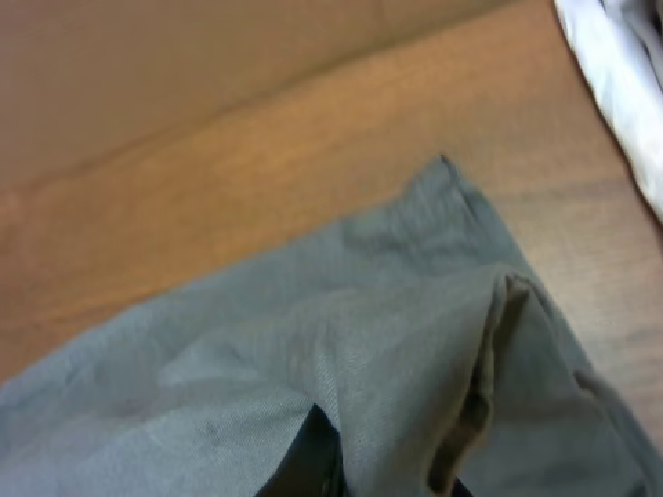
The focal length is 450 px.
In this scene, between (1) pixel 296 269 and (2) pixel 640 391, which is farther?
(1) pixel 296 269

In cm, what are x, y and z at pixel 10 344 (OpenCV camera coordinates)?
(-30.3, 9.1, 44.4)

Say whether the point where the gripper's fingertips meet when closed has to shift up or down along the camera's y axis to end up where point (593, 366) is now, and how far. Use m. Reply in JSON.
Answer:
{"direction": "down", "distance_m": 0.030}

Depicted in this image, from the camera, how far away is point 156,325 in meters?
0.37

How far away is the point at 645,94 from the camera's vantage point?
0.24 meters

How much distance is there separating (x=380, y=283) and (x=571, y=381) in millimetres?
127

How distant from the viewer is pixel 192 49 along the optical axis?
35.5 centimetres

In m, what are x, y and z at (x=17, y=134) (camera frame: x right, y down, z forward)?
(-0.284, -0.103, 0.423)

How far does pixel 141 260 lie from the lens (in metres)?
0.41

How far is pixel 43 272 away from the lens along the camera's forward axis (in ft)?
1.51

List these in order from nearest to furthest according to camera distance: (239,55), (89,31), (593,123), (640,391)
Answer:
(640,391) → (593,123) → (89,31) → (239,55)

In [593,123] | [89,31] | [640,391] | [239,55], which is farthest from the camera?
[239,55]

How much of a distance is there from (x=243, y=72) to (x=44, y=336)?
300 mm

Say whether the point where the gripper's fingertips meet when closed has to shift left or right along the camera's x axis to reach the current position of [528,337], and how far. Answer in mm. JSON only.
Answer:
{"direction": "right", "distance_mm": 105}

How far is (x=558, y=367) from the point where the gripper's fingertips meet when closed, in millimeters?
183

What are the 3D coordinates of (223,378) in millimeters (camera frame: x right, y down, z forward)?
(-75, 91, 319)

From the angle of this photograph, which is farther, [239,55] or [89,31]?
[239,55]

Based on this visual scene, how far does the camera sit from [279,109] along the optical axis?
400 millimetres

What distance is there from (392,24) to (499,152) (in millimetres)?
142

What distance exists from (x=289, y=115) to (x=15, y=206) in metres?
0.35

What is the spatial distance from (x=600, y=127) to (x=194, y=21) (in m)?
0.29

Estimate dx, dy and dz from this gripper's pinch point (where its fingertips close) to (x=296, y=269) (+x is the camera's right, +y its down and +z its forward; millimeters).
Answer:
(-32, -19, 238)

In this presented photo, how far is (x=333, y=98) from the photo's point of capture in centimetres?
37.8

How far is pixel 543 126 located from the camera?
0.29 metres

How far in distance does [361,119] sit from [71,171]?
321mm

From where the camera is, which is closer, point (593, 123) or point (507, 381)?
point (507, 381)

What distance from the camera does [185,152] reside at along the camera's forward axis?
43.3cm
